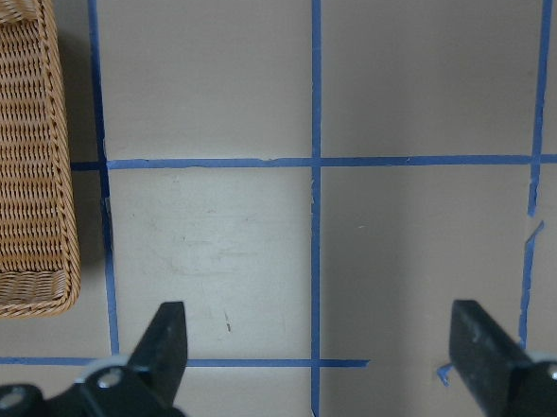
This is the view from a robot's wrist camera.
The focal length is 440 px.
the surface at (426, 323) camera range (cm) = 51
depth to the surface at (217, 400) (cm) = 53
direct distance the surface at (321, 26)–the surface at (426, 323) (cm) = 35
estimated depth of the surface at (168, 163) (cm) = 49
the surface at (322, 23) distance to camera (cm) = 46
